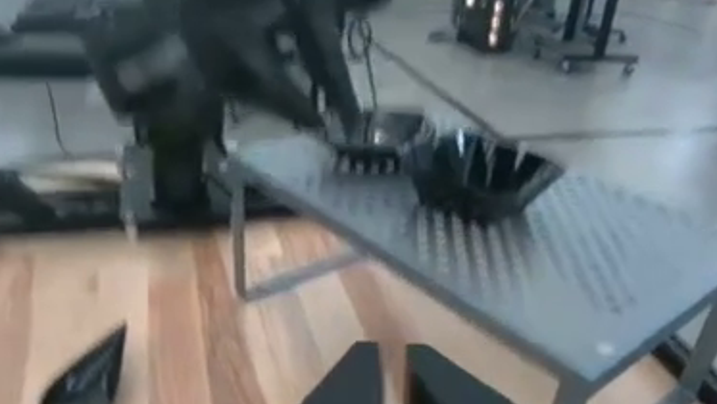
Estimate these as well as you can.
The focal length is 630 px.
Input: How far from the camera would you say the ruffled dish near (483, 172) is? (in feet) Digits only.
Output: 1.4
Input: For this image, determine the depth of point (646, 58). (in feet) Digits only.
Output: 17.6
Input: Say how far the ruffled dish near (483, 172) is from point (646, 58). (in feet) Digits only.
Output: 18.3
Input: i need the depth for point (543, 108)
(in feet) Digits only.
Output: 13.4
Input: Is point (237, 62) more than 1.6 ft from where the picture was taken?
Output: No.
Input: Looking at this photo, would you say point (543, 118) is nearer to the camera than point (4, 293)?
Output: No.
Input: What's the camera's distance to point (427, 87)? (in feet) Digits only.
Output: 14.3
Input: Give me the depth of point (170, 27). (in feet) Digits only.
Output: 1.1
